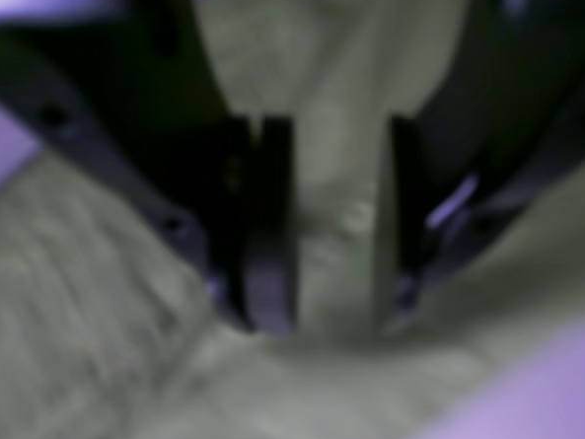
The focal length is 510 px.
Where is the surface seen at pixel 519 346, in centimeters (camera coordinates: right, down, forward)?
(8.2, 4.7, 17.8)

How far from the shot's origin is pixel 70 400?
0.23 meters

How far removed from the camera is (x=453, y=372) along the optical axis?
0.18m

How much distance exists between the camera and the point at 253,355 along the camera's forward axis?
20.4 centimetres

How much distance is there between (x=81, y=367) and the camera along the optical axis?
0.23m

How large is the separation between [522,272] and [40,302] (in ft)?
0.65

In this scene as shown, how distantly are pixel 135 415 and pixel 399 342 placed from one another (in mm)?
117

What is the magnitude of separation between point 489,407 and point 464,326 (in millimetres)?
32

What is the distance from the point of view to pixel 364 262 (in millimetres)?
191

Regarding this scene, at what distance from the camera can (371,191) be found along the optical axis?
18.9 cm

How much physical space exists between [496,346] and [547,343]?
1.7 centimetres

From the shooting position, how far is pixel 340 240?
19.3 cm

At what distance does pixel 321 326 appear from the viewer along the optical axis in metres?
0.20

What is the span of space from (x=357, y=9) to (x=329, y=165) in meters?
0.06

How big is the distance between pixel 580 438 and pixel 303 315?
0.11 metres

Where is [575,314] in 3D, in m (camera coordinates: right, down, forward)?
(0.100, 0.034, 0.173)

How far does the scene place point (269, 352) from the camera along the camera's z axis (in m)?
0.20

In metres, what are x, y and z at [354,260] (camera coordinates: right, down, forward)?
(0.023, 0.016, 0.192)
